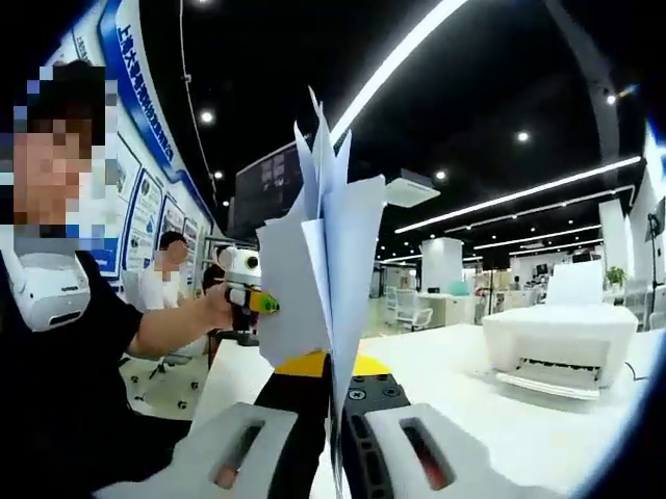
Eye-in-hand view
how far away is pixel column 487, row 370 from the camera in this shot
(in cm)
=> 39.6 centimetres
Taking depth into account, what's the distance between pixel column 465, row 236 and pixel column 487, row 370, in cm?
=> 634.9 centimetres
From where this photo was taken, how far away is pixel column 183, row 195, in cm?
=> 285.8 centimetres
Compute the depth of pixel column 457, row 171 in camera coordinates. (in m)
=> 3.082 metres
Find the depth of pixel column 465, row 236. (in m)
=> 5.604 metres
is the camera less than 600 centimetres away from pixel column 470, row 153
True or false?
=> true
